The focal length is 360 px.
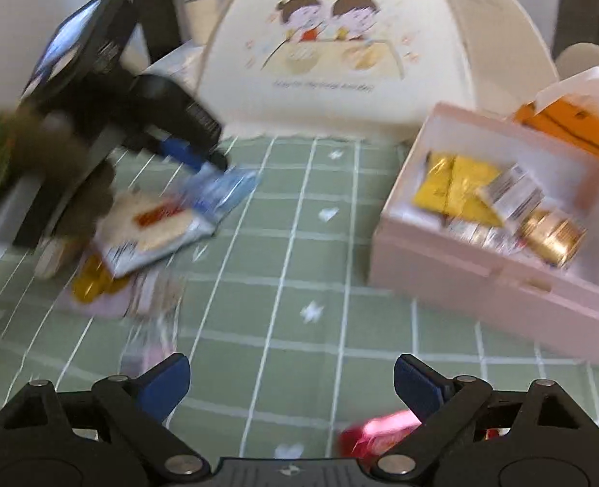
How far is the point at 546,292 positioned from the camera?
186 millimetres

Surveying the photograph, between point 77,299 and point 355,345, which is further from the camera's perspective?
point 77,299

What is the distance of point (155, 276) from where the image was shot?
0.272 meters

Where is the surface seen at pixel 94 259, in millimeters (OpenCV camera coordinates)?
(-175, 11, 272)

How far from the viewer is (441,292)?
9.05 inches

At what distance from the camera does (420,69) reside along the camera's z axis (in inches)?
14.01

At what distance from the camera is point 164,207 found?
0.302 meters

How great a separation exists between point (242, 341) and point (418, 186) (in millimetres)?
207

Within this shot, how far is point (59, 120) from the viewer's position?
0.568 feet

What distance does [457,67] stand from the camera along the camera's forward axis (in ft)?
1.119

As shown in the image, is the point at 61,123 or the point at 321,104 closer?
the point at 61,123

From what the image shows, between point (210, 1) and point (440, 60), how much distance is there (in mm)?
728

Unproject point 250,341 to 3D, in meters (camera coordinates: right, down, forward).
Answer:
(-0.032, 0.063, 0.226)

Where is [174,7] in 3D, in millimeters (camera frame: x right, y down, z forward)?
(-1251, -2462, 2961)

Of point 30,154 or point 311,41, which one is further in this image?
point 311,41

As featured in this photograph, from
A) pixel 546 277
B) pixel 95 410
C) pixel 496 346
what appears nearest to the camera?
pixel 95 410

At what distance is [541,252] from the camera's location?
0.826 feet

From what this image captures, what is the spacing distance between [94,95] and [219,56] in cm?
28.3

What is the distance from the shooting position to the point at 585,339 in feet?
0.615

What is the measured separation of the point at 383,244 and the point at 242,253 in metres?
0.113

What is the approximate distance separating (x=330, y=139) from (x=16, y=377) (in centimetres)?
39.5

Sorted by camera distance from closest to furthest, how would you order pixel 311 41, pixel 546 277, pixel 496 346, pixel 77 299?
pixel 546 277 → pixel 496 346 → pixel 77 299 → pixel 311 41

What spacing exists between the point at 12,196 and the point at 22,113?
5.0 centimetres
